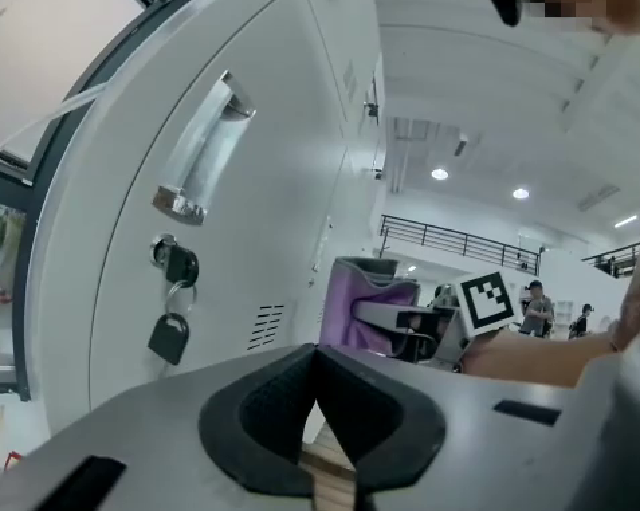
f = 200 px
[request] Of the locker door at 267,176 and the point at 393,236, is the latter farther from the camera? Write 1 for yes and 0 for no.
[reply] 1
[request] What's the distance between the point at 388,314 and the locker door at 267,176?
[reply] around 20.4 centimetres
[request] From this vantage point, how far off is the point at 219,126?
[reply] around 11.7 centimetres
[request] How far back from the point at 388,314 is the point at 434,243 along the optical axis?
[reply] around 594.6 centimetres
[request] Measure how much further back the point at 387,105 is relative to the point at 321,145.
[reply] around 122.5 centimetres
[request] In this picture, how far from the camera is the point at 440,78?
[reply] around 120.1 centimetres
